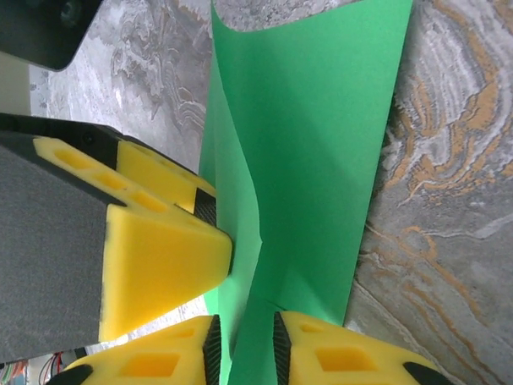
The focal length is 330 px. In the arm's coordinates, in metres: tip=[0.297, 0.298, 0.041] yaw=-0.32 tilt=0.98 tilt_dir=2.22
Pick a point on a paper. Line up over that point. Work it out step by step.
Paper: at (302, 90)
Spot straight below the gripper: (304, 312)
Error right in the picture ≈ 0.005 m
Error up in the picture ≈ 0.072 m
Picture right, in the arm's axes = (cos(yaw), sin(yaw)) = (cos(-0.32), sin(-0.32)) = (0.949, -0.315)
Picture up, in the arm's axes = (-sin(yaw), cos(yaw)) = (0.315, 0.949)
Move = error right * picture right + error up * picture up = 0.005 * (0.949, -0.315) + 0.072 * (0.315, 0.949) = (0.027, 0.067) m
Goal = tip + move = (0.297, 0.298) + (0.027, 0.067) = (0.324, 0.365) m
Length of the move = sqrt(0.027^2 + 0.067^2) = 0.072 m
Lined up to begin with (within 0.02 m)? 0.072 >= 0.02, so no
